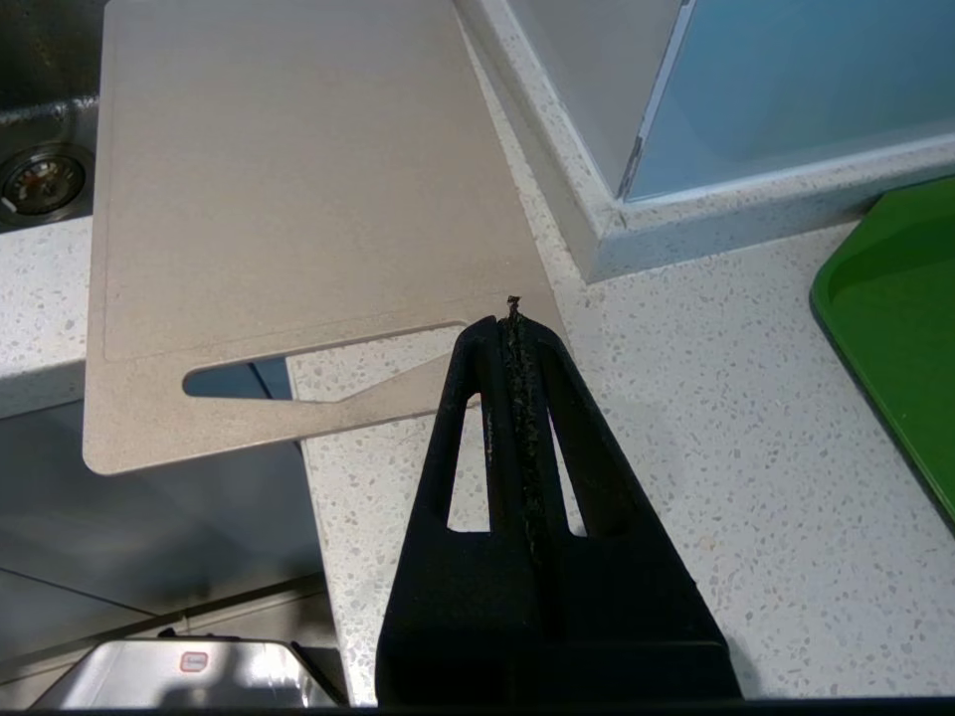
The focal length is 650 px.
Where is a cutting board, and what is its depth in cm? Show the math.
Pixel: (284, 180)
Endpoints: (93, 237), (532, 237)
Apparent size = 532 - 93 = 439 px
Actual size ~ 25.0 cm
Distance from the camera = focal length * actual size / apparent size = 650 * 25.0 / 439 = 37.0 cm
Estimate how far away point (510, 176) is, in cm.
37.7
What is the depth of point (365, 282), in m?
0.349
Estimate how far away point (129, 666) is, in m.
0.801
